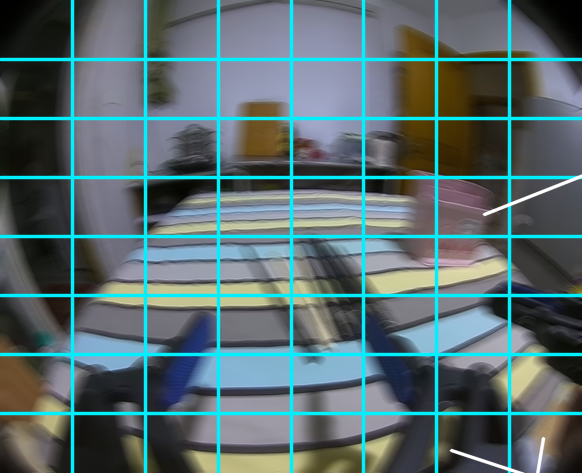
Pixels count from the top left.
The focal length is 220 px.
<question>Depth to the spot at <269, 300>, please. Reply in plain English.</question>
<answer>The spot at <269, 300> sits about 0.256 meters away.</answer>
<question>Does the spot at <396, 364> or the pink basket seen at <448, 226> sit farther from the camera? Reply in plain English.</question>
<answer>Farther: the pink basket seen at <448, 226></answer>
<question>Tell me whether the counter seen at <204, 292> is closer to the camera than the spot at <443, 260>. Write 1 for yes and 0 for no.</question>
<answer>1</answer>
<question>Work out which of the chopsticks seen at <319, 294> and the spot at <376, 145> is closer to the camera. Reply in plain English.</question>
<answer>The chopsticks seen at <319, 294> is closest.</answer>
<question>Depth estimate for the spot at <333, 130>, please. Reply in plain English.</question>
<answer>1.569 meters, roughly.</answer>
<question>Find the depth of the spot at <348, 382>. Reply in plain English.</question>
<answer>The depth is 0.164 meters.</answer>
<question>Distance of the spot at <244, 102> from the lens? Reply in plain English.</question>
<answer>About 1.386 meters.</answer>
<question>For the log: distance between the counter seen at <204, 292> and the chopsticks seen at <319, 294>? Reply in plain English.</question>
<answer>Close to 0.144 meters.</answer>
